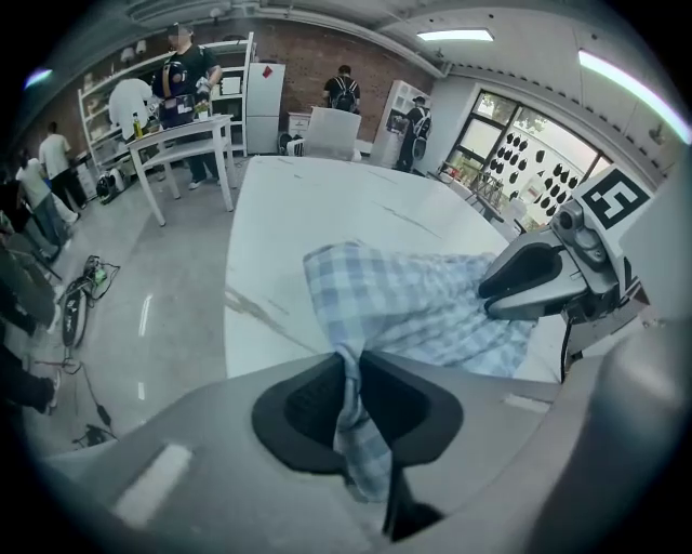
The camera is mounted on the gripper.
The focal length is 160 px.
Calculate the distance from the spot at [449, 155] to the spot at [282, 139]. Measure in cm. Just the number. 360.1
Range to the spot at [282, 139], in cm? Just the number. 216.6
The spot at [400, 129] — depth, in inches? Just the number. 115.8
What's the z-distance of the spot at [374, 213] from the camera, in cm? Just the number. 26.6
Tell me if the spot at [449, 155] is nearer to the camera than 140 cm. No
